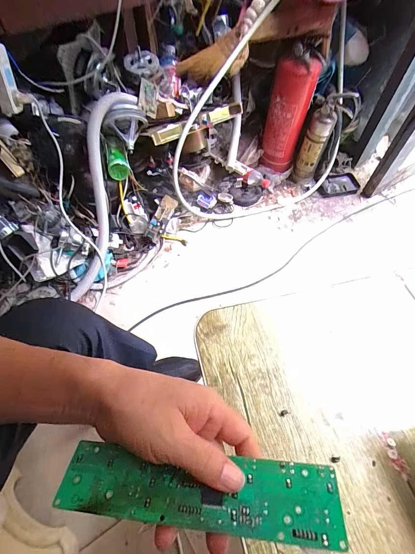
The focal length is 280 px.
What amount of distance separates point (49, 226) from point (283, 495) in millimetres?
991

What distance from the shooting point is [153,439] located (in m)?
0.199

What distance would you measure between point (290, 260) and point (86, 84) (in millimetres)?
866

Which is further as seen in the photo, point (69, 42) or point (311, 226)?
point (311, 226)

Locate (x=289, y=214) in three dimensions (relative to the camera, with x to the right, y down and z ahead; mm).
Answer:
(336, -253, 1150)

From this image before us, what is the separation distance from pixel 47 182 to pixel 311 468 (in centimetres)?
106.8

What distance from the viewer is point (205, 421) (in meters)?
0.223

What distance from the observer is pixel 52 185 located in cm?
96.2

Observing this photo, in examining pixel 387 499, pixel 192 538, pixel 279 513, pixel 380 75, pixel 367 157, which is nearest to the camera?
pixel 279 513

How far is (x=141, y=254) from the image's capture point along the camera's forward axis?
1.031 meters

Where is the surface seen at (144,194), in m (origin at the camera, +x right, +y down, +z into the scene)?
(-0.238, -0.310, 1.064)

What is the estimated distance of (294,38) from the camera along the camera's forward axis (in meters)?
0.933

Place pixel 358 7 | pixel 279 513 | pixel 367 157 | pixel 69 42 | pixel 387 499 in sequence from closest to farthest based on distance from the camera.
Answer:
1. pixel 279 513
2. pixel 387 499
3. pixel 69 42
4. pixel 358 7
5. pixel 367 157

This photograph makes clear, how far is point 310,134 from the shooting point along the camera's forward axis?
1.066m

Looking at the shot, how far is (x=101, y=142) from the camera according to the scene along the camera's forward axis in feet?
2.924

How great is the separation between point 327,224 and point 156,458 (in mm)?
1150

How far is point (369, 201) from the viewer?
1.209 metres

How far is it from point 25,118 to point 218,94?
641mm

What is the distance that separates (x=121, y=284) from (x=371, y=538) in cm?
86.2

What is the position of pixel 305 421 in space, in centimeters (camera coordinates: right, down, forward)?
(11.8, 17.4, 33.8)

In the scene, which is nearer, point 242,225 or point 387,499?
point 387,499

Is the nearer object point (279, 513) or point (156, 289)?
point (279, 513)

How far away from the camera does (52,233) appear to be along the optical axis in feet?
3.087
